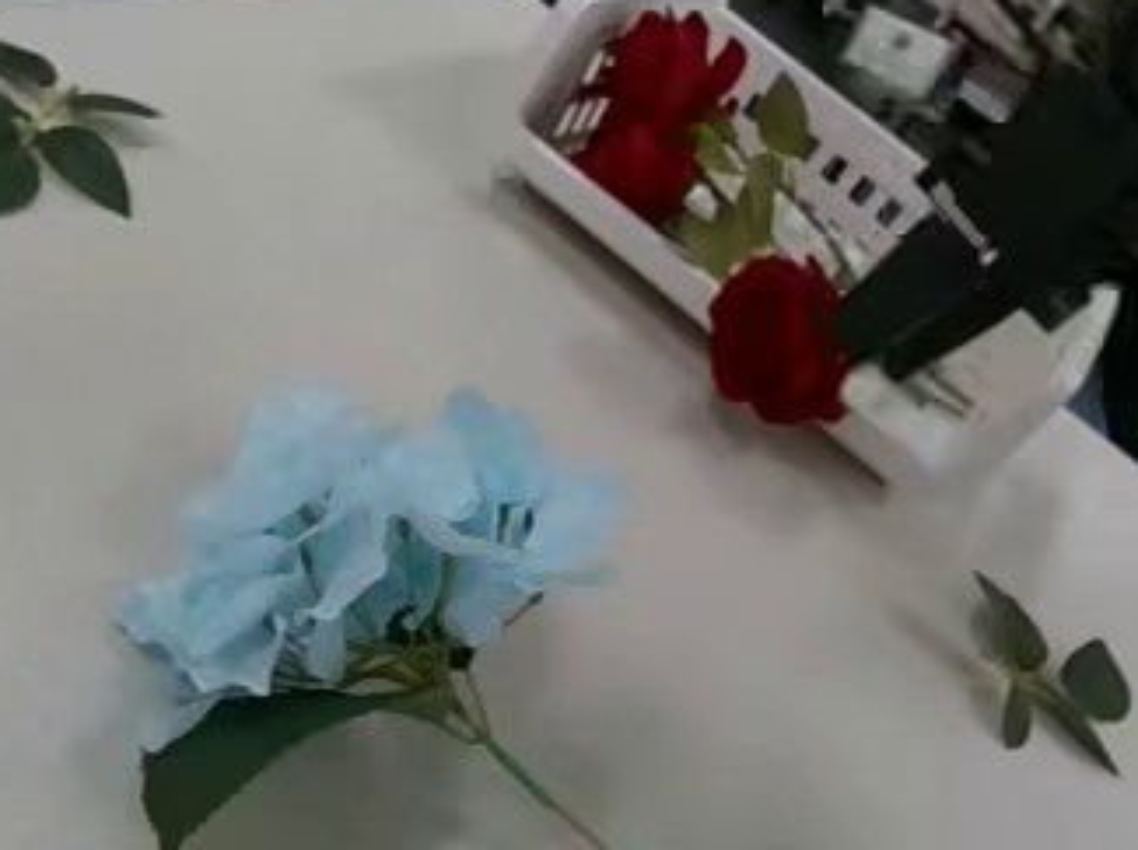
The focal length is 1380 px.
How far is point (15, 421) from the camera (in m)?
0.481
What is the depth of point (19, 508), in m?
0.451
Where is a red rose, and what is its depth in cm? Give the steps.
Location: (646, 173)
Opposite edges: (596, 135), (686, 195)
Apparent size = √((686 - 596)² + (195 - 135)²) = 108 px
Actual size ≈ 6.7 cm
Depth = focal length · actual size / apparent size = 1380 · 6.7 / 108 = 85.6 cm
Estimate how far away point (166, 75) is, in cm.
73.6
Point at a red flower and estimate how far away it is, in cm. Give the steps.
Location: (663, 71)
Opposite edges: (608, 68), (737, 77)
Apparent size = √((737 - 608)² + (77 - 68)²) = 129 px
Actual size ≈ 8.0 cm
Depth = focal length · actual size / apparent size = 1380 · 8.0 / 129 = 85.6 cm
